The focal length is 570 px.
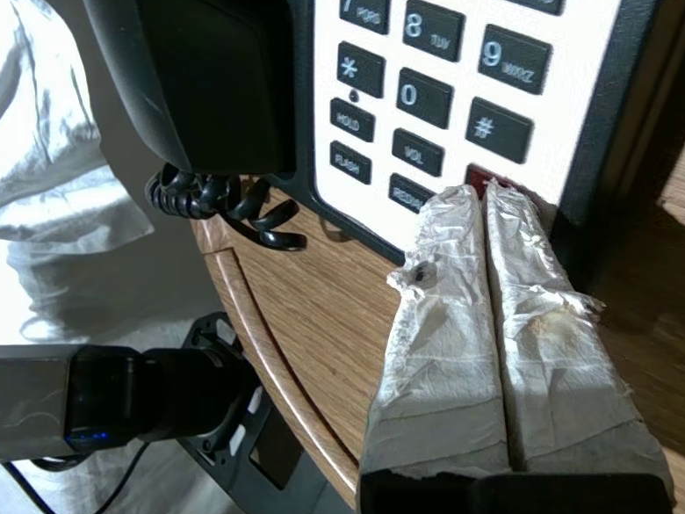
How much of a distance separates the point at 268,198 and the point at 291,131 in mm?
66

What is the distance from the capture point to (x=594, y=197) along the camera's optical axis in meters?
0.107

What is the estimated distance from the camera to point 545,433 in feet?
0.238

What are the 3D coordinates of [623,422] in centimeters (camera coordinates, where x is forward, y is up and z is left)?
(7.3, -2.3, -3.8)

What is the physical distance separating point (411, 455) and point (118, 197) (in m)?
0.542

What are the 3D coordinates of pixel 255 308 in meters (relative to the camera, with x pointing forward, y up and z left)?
(0.276, -0.024, 0.039)

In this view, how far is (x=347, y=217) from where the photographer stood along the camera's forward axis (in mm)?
170

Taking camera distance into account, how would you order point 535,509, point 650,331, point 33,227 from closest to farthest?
1. point 535,509
2. point 650,331
3. point 33,227

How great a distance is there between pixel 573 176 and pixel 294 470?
0.471 meters

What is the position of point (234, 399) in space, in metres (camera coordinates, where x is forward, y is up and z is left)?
(0.578, -0.138, 0.102)

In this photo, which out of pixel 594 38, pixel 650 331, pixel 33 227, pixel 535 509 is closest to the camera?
pixel 535 509

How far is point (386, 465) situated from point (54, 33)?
0.516 meters

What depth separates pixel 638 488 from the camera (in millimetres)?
65

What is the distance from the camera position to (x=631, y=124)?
9.9 cm

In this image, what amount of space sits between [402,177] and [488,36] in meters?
0.046

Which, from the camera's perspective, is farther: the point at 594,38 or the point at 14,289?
the point at 14,289

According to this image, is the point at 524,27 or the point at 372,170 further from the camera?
the point at 372,170

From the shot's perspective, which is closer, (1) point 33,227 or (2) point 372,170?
(2) point 372,170

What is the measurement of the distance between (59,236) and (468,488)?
1.881ft

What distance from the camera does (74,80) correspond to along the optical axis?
0.509 m

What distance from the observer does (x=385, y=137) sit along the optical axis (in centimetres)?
14.4

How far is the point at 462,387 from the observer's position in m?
0.078

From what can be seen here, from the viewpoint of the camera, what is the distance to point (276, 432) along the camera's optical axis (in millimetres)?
542
